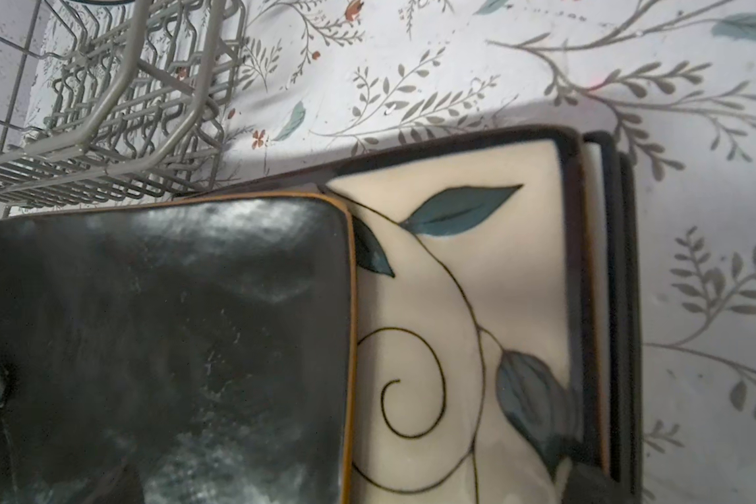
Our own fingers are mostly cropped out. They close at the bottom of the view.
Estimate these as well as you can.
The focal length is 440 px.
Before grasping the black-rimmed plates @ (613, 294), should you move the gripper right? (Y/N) Y
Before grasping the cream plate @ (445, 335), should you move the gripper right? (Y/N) Y
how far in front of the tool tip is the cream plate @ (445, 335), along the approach approx. 4.5 cm
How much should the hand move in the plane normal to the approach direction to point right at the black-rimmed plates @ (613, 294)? 6.6 cm to the right and 2.6 cm up
